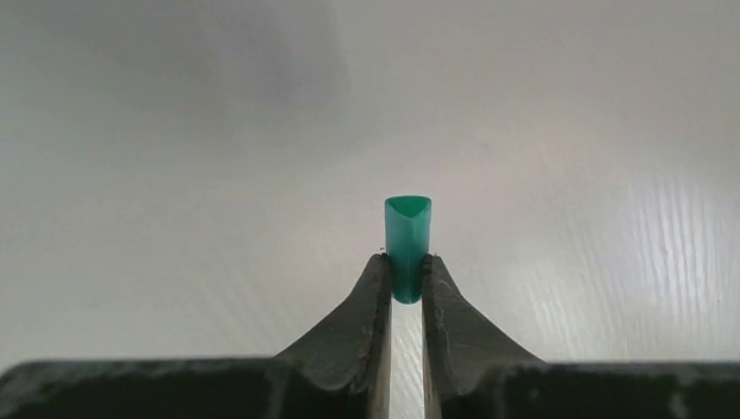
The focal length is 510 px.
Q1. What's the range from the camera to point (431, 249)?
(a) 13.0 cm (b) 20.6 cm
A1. (b)

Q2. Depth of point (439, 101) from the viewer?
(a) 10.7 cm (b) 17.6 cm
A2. (b)

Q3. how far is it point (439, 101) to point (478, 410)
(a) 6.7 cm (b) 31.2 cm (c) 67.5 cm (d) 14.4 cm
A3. (d)

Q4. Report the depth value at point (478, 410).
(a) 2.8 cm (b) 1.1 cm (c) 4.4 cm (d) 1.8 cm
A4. (c)

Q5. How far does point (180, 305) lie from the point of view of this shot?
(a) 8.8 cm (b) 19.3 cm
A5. (b)

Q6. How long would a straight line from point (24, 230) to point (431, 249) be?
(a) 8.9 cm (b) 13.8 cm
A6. (b)

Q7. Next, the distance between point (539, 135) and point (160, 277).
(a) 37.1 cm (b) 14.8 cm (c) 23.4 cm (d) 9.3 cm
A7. (b)

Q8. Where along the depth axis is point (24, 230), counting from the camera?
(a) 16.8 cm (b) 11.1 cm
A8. (a)

